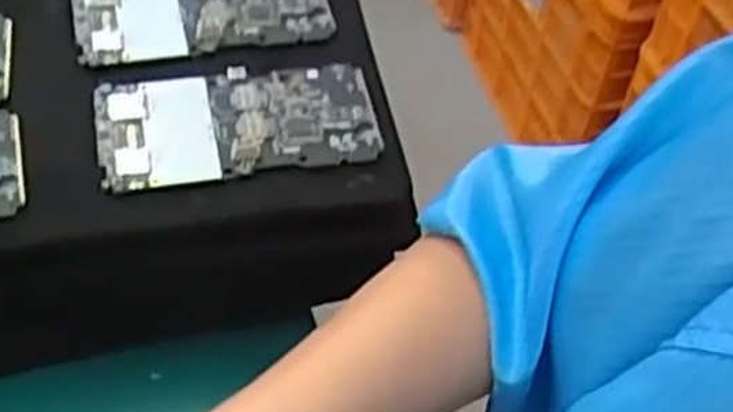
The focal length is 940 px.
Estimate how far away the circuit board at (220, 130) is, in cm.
45.7
